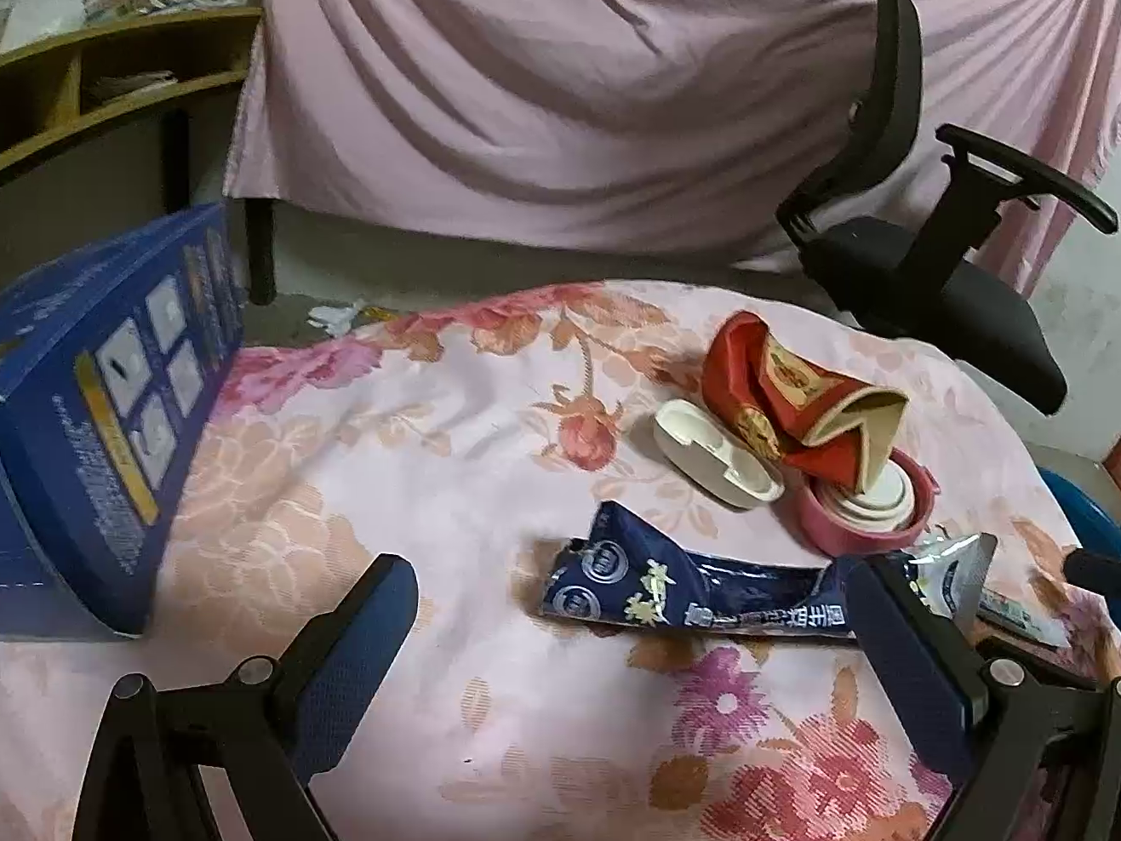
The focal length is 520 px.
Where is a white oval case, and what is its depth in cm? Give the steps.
Location: (714, 454)
Opposite edges: (657, 409), (764, 505)
Size in pixels = √((764 − 657)² + (505 − 409)²) = 144 px
Actual size ≈ 5.8 cm
Depth = focal length × actual size ÷ size in pixels = 520 × 5.8 ÷ 144 = 20.9 cm
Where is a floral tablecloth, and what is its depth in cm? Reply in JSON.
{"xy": [369, 450], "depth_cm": 16.8}
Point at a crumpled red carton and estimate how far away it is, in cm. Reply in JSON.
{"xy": [795, 399], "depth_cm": 21.9}
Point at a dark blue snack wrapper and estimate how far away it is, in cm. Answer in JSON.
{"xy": [693, 595], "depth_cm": 13.0}
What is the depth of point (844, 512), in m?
0.18
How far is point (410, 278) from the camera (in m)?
1.10
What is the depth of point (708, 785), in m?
0.11
